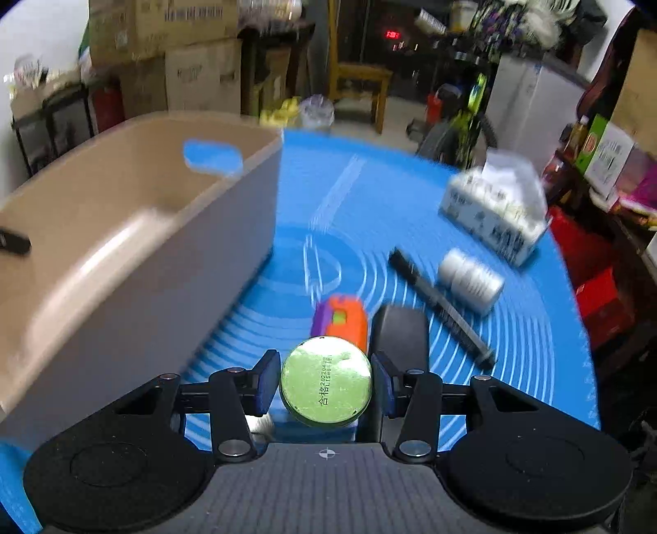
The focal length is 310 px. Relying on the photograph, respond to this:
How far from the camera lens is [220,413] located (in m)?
0.071

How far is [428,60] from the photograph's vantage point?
2.199m

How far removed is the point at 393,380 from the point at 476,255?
284 millimetres

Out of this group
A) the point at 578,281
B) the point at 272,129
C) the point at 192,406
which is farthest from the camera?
the point at 578,281

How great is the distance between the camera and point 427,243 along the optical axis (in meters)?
0.333

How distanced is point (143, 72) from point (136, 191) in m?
0.731

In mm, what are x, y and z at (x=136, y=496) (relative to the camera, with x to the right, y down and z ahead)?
(-34, 36, 37)

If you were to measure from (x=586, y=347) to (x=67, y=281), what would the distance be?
567 millimetres

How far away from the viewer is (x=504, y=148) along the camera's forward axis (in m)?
1.175

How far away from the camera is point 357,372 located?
0.129 meters

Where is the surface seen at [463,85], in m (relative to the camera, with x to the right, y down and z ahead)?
(0.389, -0.581, 0.671)

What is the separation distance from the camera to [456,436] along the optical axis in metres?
0.189

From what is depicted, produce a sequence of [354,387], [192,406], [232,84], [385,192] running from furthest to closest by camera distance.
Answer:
[232,84] → [385,192] → [354,387] → [192,406]

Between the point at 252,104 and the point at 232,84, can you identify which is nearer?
the point at 232,84

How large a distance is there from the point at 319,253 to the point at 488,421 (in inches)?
10.10

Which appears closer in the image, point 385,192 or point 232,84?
point 385,192

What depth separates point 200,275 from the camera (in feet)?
0.575

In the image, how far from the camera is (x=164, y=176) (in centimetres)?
30.2

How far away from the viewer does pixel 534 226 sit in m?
0.297

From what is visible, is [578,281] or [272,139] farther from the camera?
[578,281]

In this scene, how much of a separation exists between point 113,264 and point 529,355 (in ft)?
1.407

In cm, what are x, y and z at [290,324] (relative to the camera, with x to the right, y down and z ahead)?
(-3.0, 2.8, 24.5)

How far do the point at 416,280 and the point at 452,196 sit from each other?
15.6cm
